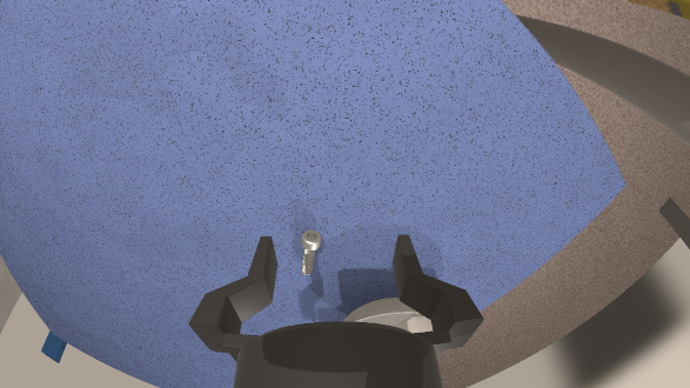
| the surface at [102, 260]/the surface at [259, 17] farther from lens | the surface at [102, 260] |
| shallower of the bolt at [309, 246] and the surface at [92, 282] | the bolt at [309, 246] |
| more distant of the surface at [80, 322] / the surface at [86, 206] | the surface at [80, 322] |
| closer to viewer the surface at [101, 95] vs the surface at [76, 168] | the surface at [101, 95] |
